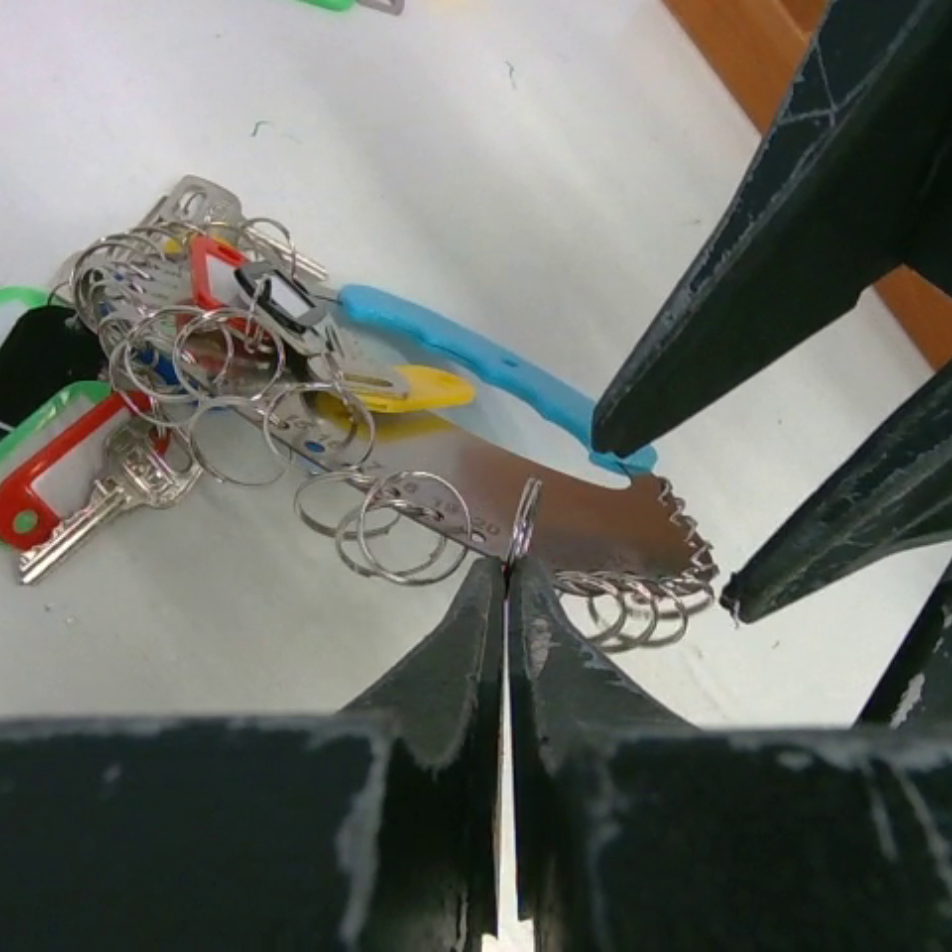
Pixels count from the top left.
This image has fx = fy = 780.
The correct sideways move for the gripper to line up with the blue plastic handle is to the left.
To place the blue plastic handle at the black tag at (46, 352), the robot would have to move it horizontally to the left in the image.
